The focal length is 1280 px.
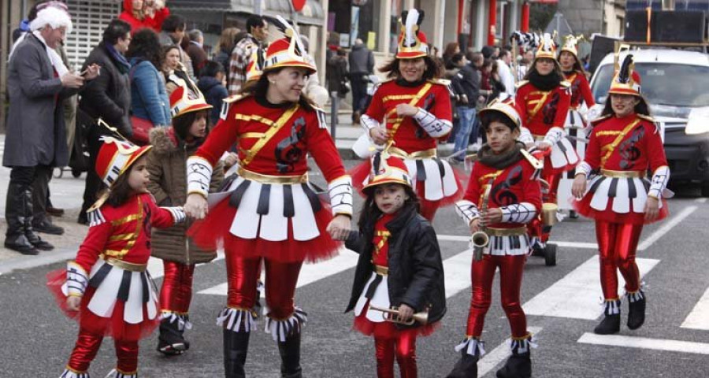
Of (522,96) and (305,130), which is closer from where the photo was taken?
(305,130)

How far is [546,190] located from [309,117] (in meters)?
4.37

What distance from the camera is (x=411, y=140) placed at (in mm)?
9273

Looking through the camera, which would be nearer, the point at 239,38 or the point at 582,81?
the point at 582,81

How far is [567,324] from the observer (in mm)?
8875

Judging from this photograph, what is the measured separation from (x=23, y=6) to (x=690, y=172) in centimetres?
1183

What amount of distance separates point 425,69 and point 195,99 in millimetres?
2225

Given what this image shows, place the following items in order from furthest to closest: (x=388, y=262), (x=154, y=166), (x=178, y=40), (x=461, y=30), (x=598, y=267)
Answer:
1. (x=461, y=30)
2. (x=178, y=40)
3. (x=598, y=267)
4. (x=154, y=166)
5. (x=388, y=262)

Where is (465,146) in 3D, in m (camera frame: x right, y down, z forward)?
(2.05, -0.77, 23.48)

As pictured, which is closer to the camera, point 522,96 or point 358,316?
point 358,316

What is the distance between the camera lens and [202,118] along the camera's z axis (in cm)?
761

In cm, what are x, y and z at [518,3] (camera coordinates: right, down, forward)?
(701, -792, 5453)

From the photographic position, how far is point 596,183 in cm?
882

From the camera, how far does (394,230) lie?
6234mm

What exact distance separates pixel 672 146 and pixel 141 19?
307 inches

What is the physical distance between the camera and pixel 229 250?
6680 mm

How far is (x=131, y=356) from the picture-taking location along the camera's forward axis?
623 centimetres

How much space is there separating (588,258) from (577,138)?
183 centimetres

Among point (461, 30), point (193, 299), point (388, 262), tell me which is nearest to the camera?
point (388, 262)

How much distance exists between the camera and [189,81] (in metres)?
8.98

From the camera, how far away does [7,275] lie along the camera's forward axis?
9969 millimetres

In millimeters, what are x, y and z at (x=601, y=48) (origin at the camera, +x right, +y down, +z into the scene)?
(5026, -2862, 26000)

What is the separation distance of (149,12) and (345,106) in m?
20.1
